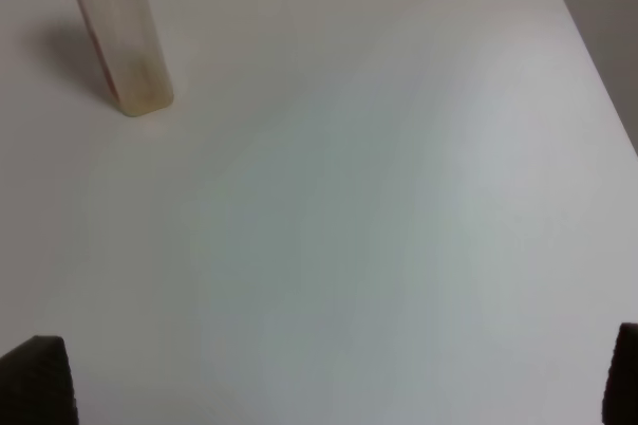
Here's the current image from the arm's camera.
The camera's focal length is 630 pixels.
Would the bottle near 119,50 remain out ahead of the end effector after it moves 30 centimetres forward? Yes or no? yes
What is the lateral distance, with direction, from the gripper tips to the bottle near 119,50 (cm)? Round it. 14 centimetres left
